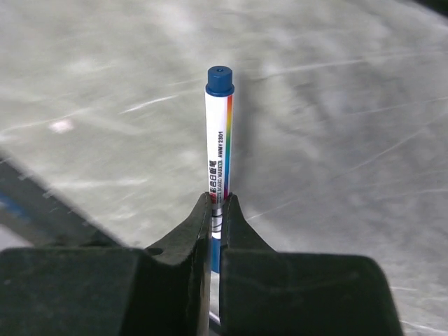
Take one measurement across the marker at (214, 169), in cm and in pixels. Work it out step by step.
Actual size ~ 1.0 cm
Opposite edges: (207, 169), (229, 169)
Size in the image = 229 - 207 = 22 px
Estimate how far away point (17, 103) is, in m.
0.160
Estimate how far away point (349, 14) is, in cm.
9.2
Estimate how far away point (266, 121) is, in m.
0.127
